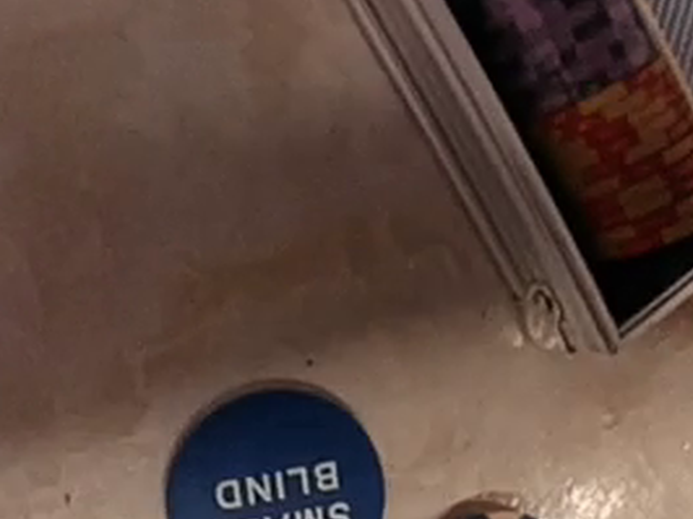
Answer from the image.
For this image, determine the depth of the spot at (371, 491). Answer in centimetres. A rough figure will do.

It's about 20 centimetres away.

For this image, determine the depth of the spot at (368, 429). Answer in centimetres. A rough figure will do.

It's about 21 centimetres away.

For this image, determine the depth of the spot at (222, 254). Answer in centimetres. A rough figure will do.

It's about 19 centimetres away.

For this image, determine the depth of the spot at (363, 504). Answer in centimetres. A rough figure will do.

It's about 20 centimetres away.

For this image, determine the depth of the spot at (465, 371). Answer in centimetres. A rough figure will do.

It's about 21 centimetres away.

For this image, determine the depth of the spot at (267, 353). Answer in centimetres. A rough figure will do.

It's about 20 centimetres away.

